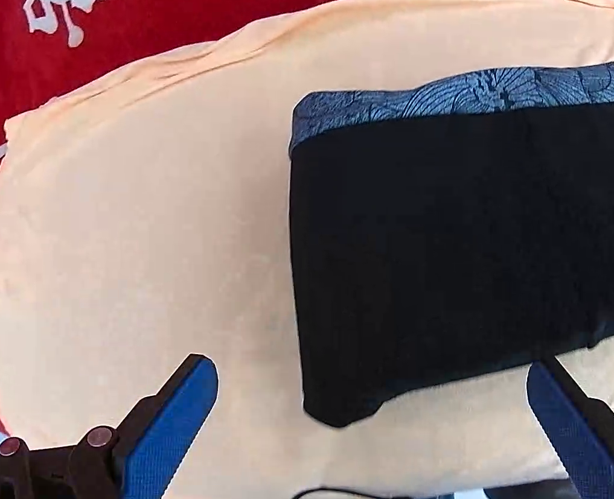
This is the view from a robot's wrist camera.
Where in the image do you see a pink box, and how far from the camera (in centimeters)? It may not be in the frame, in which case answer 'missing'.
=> missing
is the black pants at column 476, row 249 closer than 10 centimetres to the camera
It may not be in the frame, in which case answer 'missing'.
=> no
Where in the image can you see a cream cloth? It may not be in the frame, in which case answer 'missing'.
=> column 124, row 213
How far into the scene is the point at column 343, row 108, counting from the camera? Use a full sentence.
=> In camera coordinates, the point at column 343, row 108 has a depth of 22.9 centimetres.
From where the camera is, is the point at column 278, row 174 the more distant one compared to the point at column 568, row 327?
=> yes
